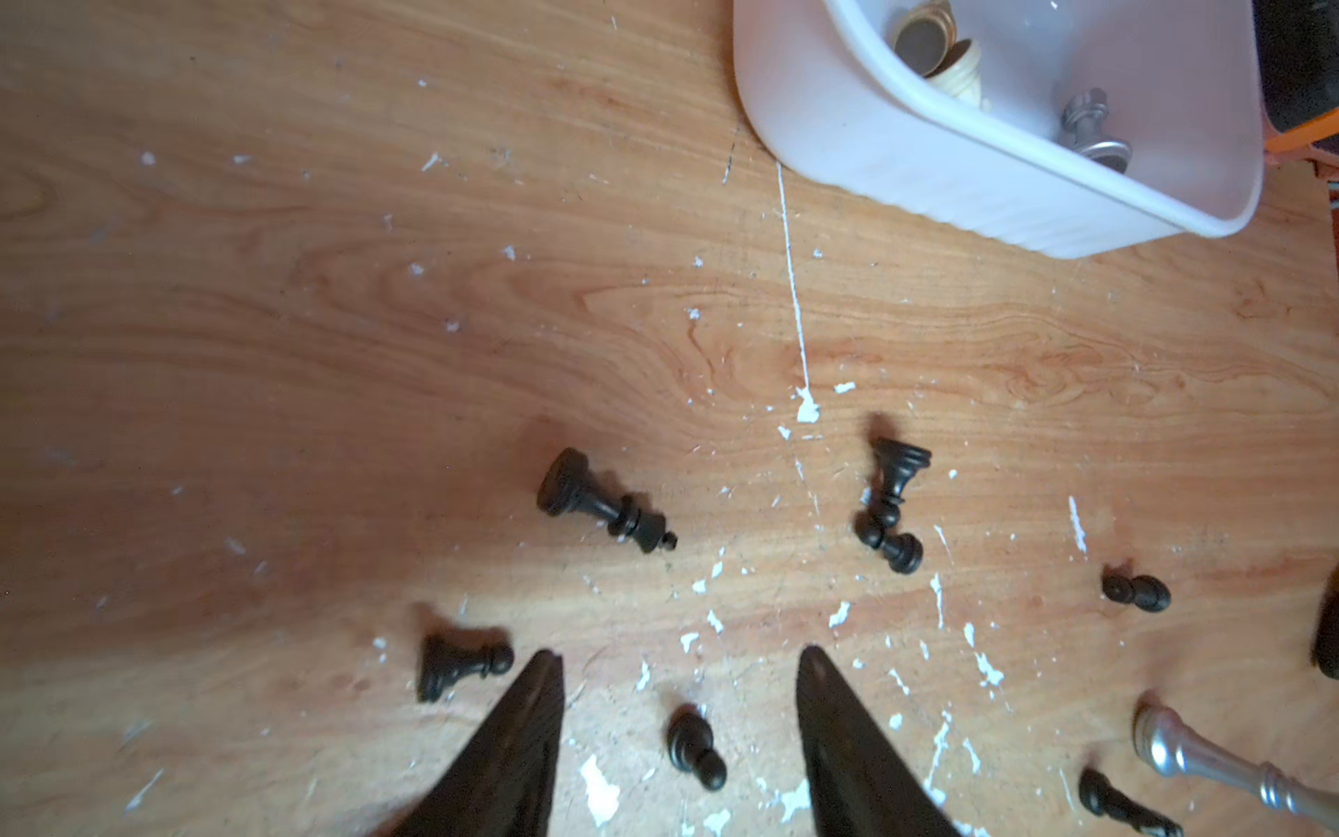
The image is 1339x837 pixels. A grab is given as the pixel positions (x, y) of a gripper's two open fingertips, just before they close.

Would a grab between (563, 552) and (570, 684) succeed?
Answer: No

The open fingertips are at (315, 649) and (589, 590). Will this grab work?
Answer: No

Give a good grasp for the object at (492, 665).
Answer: [[457, 587], [460, 731]]

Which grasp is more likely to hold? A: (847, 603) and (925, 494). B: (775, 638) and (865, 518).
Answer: A

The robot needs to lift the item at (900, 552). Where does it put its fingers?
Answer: [[865, 393], [906, 612]]

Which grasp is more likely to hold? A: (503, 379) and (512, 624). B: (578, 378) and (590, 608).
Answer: B

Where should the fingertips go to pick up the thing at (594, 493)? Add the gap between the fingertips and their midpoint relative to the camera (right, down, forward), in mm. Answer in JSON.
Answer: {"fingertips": [[545, 414], [673, 584]], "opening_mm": 67, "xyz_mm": [-21, 29, 151]}

